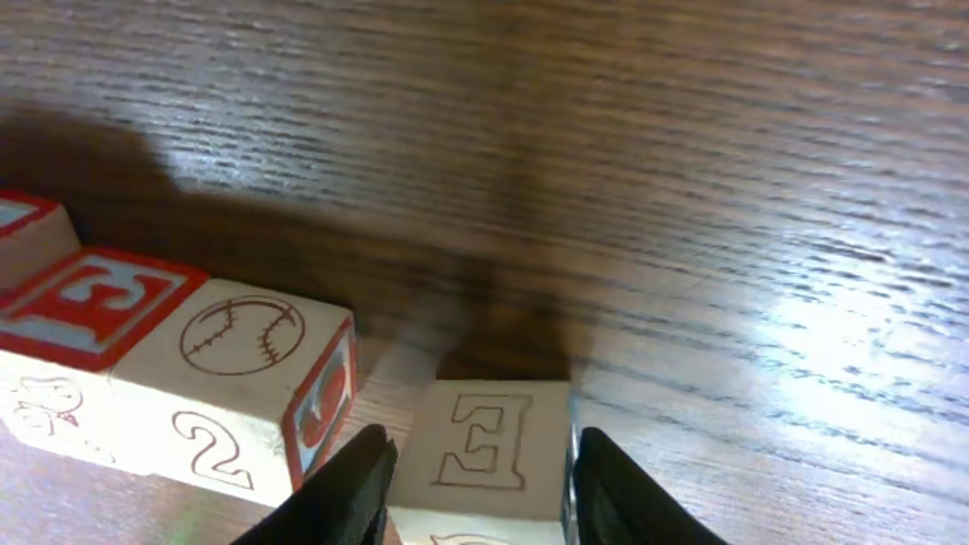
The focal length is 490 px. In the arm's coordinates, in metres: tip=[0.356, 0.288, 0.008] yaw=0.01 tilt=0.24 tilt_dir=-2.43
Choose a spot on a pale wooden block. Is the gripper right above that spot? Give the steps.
Pale wooden block: at (479, 489)
Where the gripper would land: (479, 451)
Gap right in the picture ≈ 0.003 m
Gap up in the picture ≈ 0.007 m (as if seen from straight overhead; perspective puts the point's pixel below the landing spot)
Picture right, in the arm's axes = (cos(yaw), sin(yaw)) = (cos(0.01), sin(0.01)) = (1.000, 0.010)
Picture up, in the arm's axes = (-sin(yaw), cos(yaw)) = (-0.010, 1.000)
Move = gap right × picture right + gap up × picture up = 0.003 × (1.000, 0.010) + 0.007 × (-0.010, 1.000) = (0.003, 0.007) m
New position = tip + move = (0.356, 0.288) + (0.003, 0.007) = (0.359, 0.295) m
Distance to move = √(0.003² + 0.007²) = 0.008 m
Lined up (within 0.02 m)? 0.008 < 0.02, so yes
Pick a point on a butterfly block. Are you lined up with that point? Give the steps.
Butterfly block: at (79, 315)
Where the gripper would land: (479, 451)
Gap right in the picture ≈ -0.073 m
Gap up in the picture ≈ 0.026 m
Picture right, in the arm's axes = (cos(yaw), sin(yaw)) = (cos(0.01), sin(0.01)) = (1.000, 0.010)
Picture up, in the arm's axes = (-sin(yaw), cos(yaw)) = (-0.010, 1.000)
Move = gap right × picture right + gap up × picture up = -0.073 × (1.000, 0.010) + 0.026 × (-0.010, 1.000) = (-0.073, 0.025) m
New position = tip + move = (0.356, 0.288) + (-0.073, 0.025) = (0.283, 0.313) m
Distance to move = √((-0.073)² + 0.025²) = 0.077 m
Lined up (within 0.02 m)? 0.077 ≥ 0.02, so no
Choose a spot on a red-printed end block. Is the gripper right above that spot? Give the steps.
Red-printed end block: at (318, 409)
Where the gripper would land: (479, 451)
Gap right in the picture ≈ -0.029 m
Gap up in the picture ≈ 0.009 m
Picture right, in the arm's axes = (cos(yaw), sin(yaw)) = (cos(0.01), sin(0.01)) = (1.000, 0.010)
Picture up, in the arm's axes = (-sin(yaw), cos(yaw)) = (-0.010, 1.000)
Move = gap right × picture right + gap up × picture up = -0.029 × (1.000, 0.010) + 0.009 × (-0.010, 1.000) = (-0.029, 0.009) m
New position = tip + move = (0.356, 0.288) + (-0.029, 0.009) = (0.327, 0.297) m
Distance to move = √((-0.029)² + 0.009²) = 0.030 m
Lined up (within 0.02 m)? 0.030 ≥ 0.02, so no
